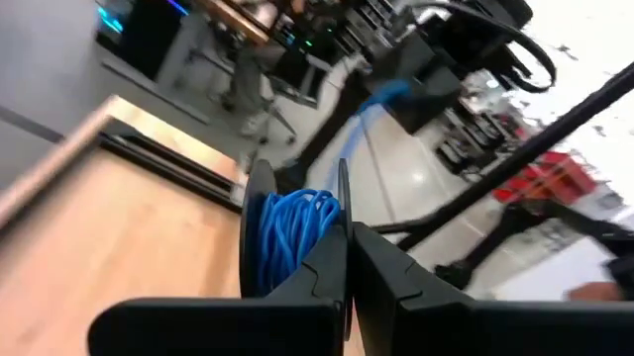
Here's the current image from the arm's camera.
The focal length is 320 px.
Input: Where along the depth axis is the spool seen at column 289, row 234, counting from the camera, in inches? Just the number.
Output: 4.6
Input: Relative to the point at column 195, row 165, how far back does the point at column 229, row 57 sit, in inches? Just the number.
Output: 84.5
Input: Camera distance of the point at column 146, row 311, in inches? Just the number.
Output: 1.3
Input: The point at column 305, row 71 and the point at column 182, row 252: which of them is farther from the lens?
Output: point at column 305, row 71
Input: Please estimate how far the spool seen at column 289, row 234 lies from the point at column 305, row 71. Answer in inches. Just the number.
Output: 91.3
